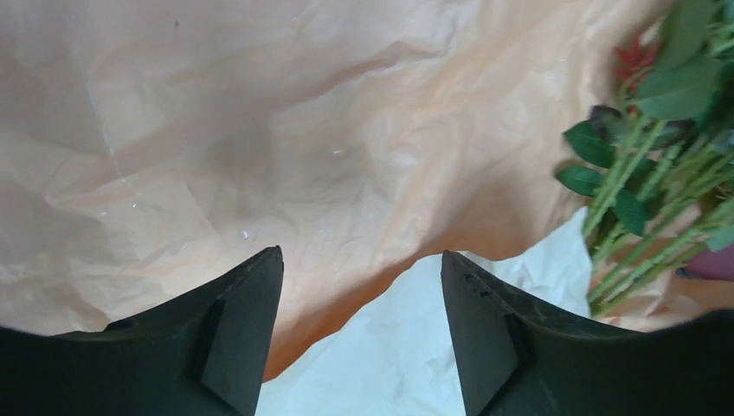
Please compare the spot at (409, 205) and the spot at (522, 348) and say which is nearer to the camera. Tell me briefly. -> The spot at (522, 348), I think.
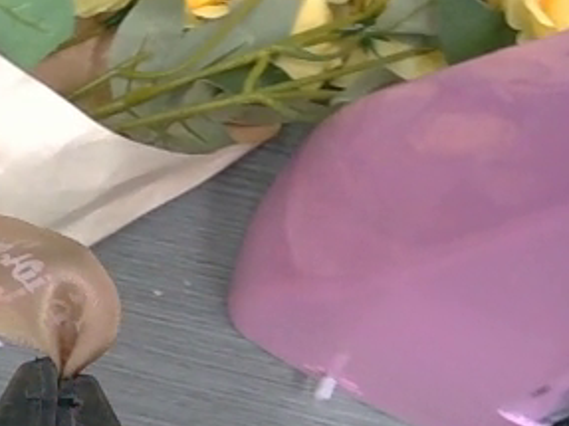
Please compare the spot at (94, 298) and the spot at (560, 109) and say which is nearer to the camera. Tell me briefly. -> The spot at (94, 298), I think.
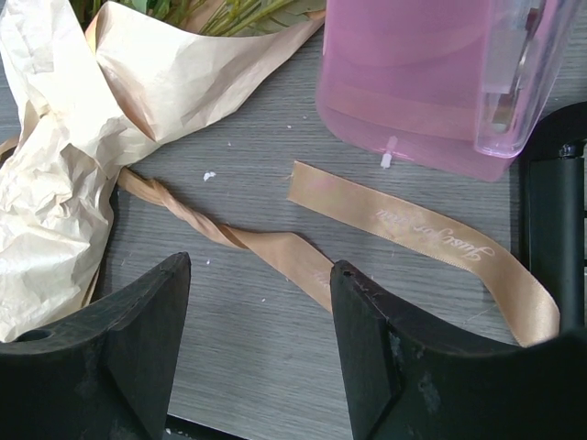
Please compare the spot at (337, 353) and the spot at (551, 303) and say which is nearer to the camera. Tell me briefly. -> The spot at (551, 303), I think.
